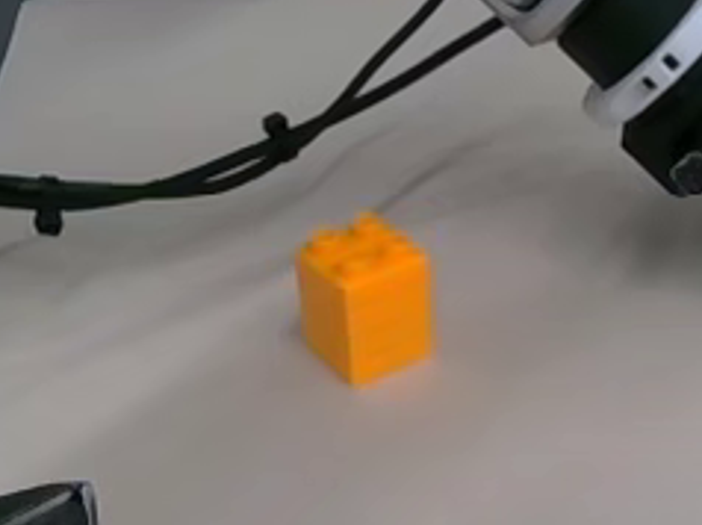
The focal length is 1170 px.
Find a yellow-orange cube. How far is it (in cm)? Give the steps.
Pixel: (367, 269)
Edge pixels: (358, 220), (372, 379)
Span in the image = √((372 − 358)² + (379 − 220)²) = 160 px
Physical span ≈ 4.8 cm
Distance from the camera = focal length × physical span / span in the image = 1170 × 4.8 / 160 = 35.1 cm
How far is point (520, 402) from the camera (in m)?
0.352
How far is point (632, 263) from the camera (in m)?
0.412
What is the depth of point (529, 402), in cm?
35.2
